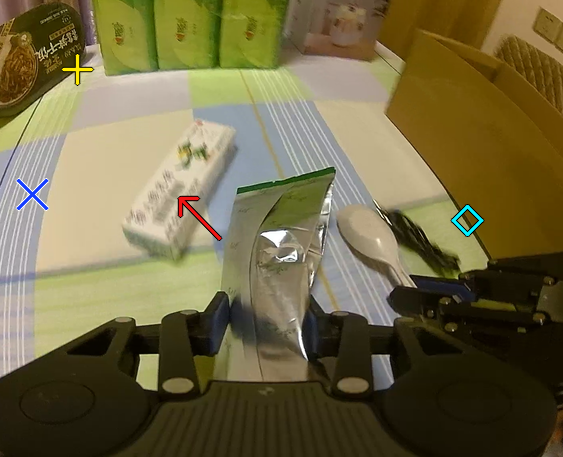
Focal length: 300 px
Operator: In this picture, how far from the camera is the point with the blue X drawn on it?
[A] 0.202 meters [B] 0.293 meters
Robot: A
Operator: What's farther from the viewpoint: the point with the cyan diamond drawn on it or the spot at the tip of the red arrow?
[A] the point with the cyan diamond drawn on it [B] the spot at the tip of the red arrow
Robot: A
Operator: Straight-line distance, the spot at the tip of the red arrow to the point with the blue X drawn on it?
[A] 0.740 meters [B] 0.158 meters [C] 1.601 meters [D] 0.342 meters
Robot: B
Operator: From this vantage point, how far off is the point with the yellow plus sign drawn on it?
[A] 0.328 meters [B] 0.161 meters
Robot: A
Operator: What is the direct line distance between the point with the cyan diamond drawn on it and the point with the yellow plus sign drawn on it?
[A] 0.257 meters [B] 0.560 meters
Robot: B
